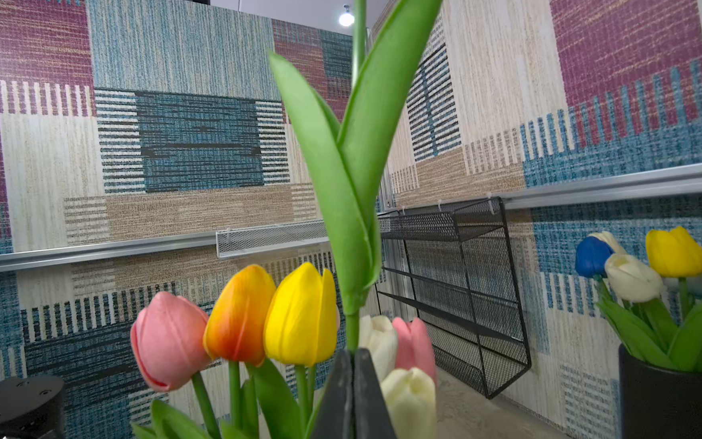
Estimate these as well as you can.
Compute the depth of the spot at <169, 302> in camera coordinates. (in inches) 5.5 in
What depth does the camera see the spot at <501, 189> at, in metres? 0.532 m
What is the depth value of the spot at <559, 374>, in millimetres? 479 mm
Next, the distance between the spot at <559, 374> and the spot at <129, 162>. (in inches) 37.0 in
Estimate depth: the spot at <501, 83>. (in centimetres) 49.4 cm
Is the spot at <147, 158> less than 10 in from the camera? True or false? False
